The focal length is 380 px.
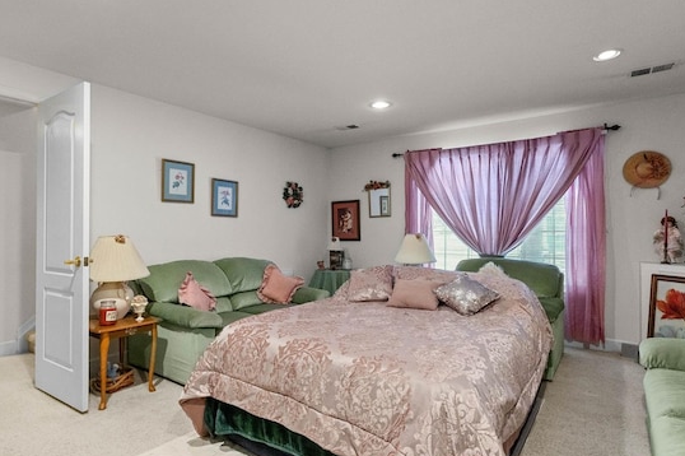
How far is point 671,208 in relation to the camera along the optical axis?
12.1 ft

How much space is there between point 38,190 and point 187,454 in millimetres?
2255

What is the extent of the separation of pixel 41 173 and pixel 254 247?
2346mm

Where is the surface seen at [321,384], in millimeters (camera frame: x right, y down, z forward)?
(-101, 731, 1769)

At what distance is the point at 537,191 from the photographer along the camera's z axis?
419cm

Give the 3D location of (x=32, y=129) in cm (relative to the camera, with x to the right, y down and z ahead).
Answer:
(-316, -100, 376)

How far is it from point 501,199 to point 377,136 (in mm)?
1797

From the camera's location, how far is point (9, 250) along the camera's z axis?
3583mm

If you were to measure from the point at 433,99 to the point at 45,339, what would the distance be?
12.6 ft

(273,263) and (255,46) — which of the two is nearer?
(255,46)

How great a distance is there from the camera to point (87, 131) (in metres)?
2.45

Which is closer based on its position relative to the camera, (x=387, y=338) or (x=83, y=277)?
(x=387, y=338)

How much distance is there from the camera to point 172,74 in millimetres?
3070

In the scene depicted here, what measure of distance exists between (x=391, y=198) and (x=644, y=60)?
2.89 metres

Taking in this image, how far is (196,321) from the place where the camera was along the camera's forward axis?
2815 mm

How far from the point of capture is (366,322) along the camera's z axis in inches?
95.5

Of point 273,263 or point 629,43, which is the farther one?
point 273,263

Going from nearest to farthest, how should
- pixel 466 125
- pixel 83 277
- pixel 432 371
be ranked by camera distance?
pixel 432 371, pixel 83 277, pixel 466 125

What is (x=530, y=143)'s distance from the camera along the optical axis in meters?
4.25

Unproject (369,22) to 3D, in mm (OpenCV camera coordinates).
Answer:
(160, -1237, 2335)

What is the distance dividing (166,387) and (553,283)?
359 cm

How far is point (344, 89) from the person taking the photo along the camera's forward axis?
3.44 metres

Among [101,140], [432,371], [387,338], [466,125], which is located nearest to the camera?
[432,371]
